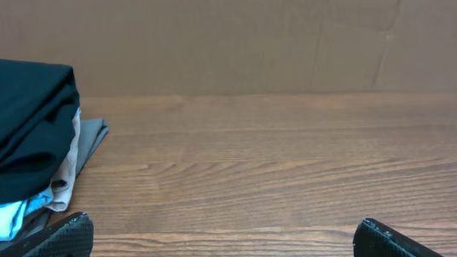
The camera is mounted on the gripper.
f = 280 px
the black fabric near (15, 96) side relative to gripper (left/right) ... Left.
lateral correction for the garment near (93, 126) ... Left.
